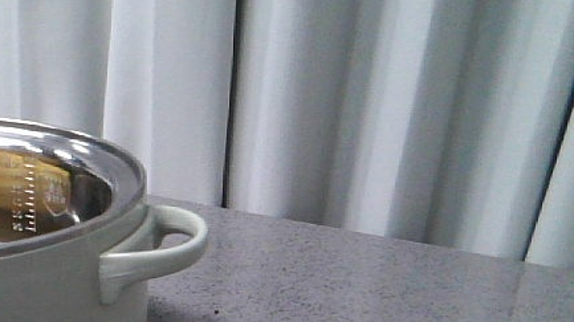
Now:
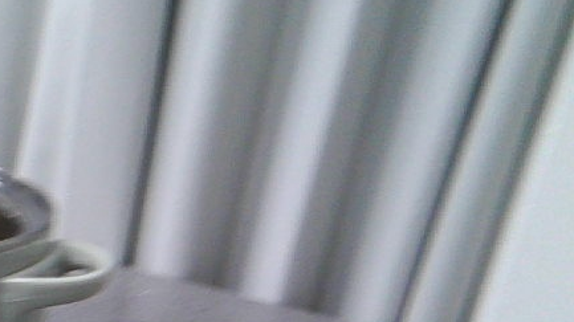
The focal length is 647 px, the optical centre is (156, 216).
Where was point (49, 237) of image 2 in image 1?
[144, 199]
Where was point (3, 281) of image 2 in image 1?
[104, 256]
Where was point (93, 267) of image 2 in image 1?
[189, 231]
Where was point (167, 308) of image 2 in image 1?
[267, 250]
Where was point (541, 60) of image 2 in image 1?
out of view
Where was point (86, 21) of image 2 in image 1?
out of view
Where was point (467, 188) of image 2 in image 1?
out of view
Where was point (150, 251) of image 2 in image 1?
[244, 191]
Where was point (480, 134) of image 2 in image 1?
out of view
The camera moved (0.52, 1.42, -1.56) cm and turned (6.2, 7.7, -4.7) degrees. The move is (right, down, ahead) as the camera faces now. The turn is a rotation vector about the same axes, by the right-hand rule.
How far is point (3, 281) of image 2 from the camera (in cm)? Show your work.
Same point in image 1: (104, 256)
Lens distortion: small
Corrected for the turn = (104, 256) rotated by (-6.2, -7.7, 4.7) degrees = (8, 320)
Disparity in y = 320 - 281 = 39 px
Pixels from centre = 320 - 216 = 104 px
Depth = (focal length * move down - pixels from centre * move ahead) / disparity = (647 * 1.42 - 104 * (-1.56)) / 39 = (918.74 - (-162.24)) / 39 = 1080.98 / 39 = 27.7 cm
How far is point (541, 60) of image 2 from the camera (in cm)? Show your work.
Same point in image 1: out of view, so can't triangulate
Estimated depth ≈ 60.5 cm
